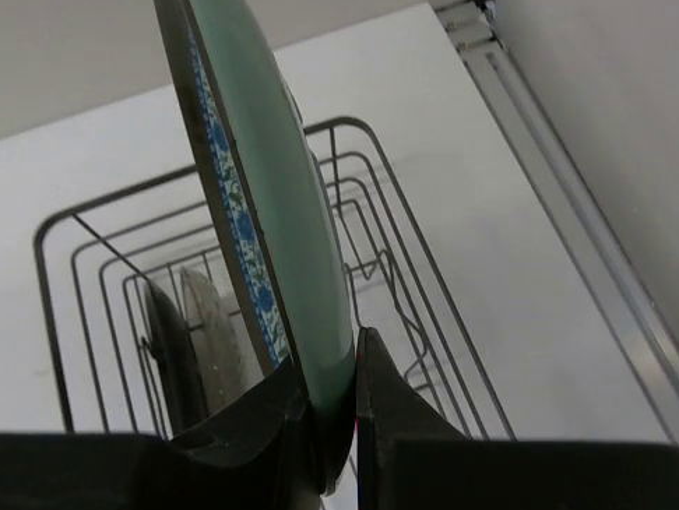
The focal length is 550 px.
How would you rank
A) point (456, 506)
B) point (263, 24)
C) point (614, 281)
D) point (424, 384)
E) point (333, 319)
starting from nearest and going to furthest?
point (456, 506) → point (333, 319) → point (424, 384) → point (614, 281) → point (263, 24)

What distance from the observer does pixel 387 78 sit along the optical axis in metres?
0.548

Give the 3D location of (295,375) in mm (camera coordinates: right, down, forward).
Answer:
(-8, 23, 105)

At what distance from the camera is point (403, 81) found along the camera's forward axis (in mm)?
546

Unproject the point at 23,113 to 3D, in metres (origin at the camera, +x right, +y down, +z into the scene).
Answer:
(-0.300, -0.134, 0.533)

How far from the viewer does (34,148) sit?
54.6cm

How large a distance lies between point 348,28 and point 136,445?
59.4 cm

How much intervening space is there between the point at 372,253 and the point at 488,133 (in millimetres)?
165

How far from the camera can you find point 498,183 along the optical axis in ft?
1.632

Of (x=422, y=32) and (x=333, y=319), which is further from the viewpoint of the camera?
(x=422, y=32)

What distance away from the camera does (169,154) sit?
533 millimetres

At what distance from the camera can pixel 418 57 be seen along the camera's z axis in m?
0.555

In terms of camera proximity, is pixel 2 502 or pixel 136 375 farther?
pixel 136 375

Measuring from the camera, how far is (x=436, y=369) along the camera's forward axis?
0.438 metres

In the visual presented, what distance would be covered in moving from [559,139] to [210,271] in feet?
1.164

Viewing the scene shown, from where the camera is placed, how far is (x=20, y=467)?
0.109 feet

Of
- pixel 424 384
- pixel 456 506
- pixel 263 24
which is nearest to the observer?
pixel 456 506

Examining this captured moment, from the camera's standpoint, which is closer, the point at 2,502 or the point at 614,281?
the point at 2,502

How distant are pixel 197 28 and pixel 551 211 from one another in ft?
1.463

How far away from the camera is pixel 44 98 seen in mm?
526

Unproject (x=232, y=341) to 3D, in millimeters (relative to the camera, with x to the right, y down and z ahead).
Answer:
(-66, 54, 342)

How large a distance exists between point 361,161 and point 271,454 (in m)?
0.461

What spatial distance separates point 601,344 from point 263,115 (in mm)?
419
